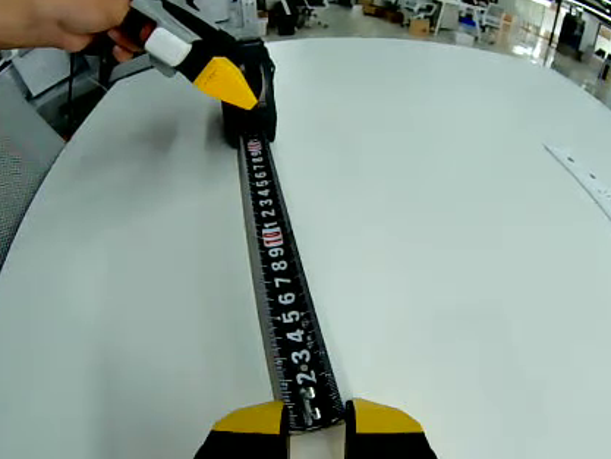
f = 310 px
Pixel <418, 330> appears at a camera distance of 14.5 centimetres.
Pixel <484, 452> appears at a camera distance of 9.9 centimetres.
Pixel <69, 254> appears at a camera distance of 18.7 centimetres.
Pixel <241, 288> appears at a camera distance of 16.6 centimetres.
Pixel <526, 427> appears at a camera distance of 10.2 centimetres.
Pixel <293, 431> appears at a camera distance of 10.0 centimetres.
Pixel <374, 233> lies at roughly 18.9 centimetres from the camera.
